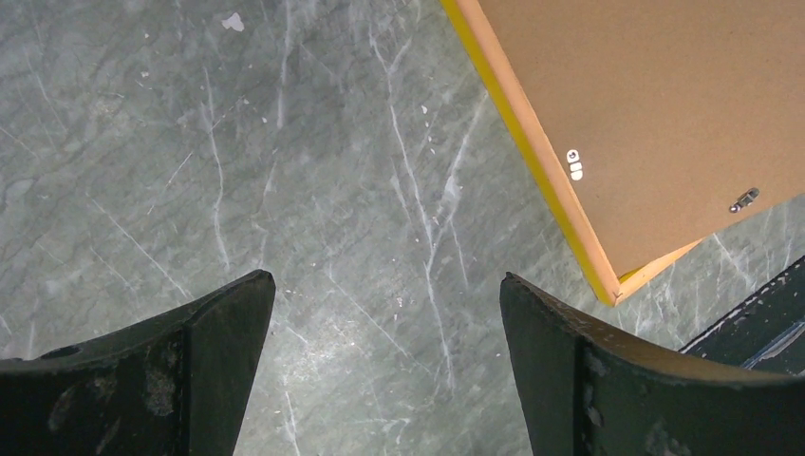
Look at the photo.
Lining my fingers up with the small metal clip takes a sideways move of 272 mm to the right.
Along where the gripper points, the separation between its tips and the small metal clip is 138 mm.
